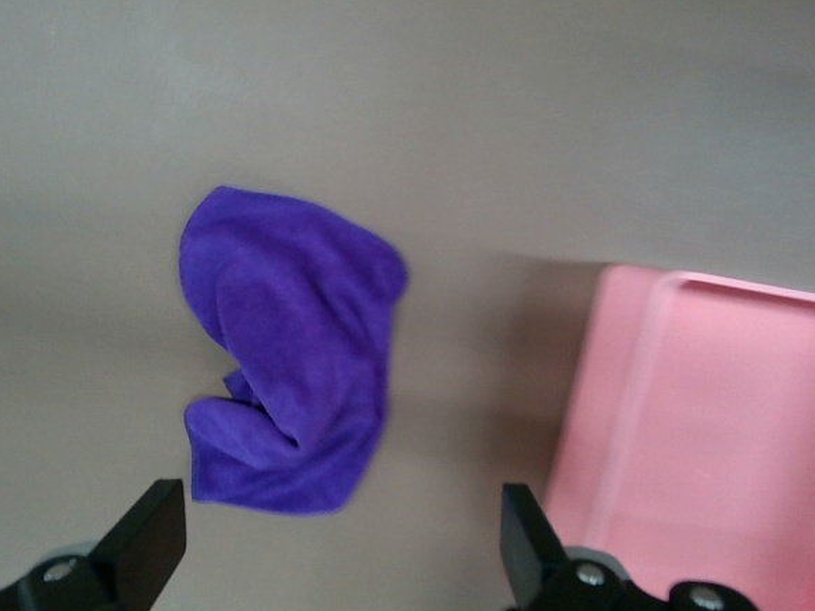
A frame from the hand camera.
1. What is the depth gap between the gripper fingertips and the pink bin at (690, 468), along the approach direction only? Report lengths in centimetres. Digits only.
23.2
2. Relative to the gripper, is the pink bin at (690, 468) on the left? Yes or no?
No.
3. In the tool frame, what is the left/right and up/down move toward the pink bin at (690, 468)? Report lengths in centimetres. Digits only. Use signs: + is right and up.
24.8, -9.9
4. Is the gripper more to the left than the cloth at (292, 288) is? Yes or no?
No.
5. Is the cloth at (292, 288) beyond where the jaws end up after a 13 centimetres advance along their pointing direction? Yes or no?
Yes.
